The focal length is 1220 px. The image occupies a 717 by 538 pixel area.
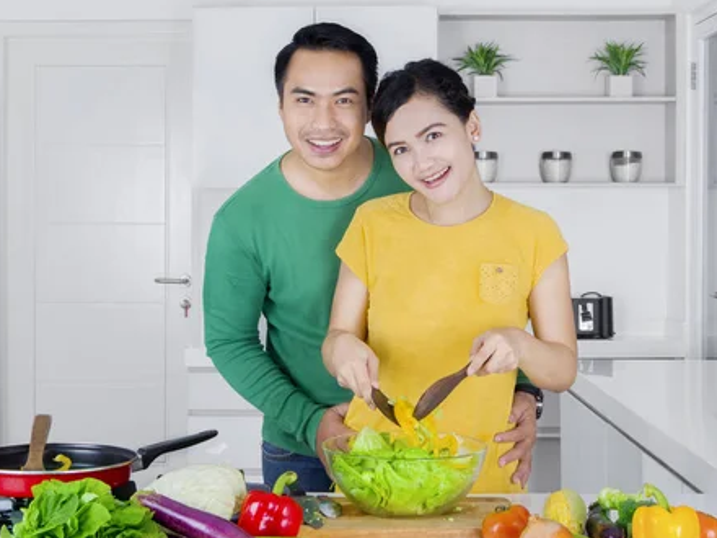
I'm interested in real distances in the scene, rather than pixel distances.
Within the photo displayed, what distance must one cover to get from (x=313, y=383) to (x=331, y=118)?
1.76 ft

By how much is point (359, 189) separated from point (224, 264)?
305 millimetres

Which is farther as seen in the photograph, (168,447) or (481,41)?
(481,41)

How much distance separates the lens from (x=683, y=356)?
16.6 feet

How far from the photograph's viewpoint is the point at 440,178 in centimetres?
214

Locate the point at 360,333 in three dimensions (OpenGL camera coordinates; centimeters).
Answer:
(0, -12, -227)

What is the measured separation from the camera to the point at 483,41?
17.7 ft

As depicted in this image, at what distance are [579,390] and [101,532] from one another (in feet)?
7.36

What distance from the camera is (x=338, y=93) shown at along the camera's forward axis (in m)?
2.30

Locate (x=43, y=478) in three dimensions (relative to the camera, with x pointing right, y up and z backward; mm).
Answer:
(-442, -293, -1716)

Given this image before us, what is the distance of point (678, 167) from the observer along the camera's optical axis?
5.15 metres

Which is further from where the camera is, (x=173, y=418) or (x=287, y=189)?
(x=173, y=418)

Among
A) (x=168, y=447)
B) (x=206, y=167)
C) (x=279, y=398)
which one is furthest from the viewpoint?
(x=206, y=167)

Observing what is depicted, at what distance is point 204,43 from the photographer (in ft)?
16.1

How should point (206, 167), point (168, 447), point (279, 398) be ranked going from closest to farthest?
point (168, 447)
point (279, 398)
point (206, 167)

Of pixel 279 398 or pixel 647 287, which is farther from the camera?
pixel 647 287

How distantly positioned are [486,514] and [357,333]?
1.77ft

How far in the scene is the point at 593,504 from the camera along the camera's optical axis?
5.60 ft

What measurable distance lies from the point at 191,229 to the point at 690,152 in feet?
6.94

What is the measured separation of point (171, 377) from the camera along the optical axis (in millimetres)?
5419

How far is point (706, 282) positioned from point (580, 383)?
170cm

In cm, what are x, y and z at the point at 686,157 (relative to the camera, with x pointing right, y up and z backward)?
(136, 46, -508)

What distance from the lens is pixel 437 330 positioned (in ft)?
7.21
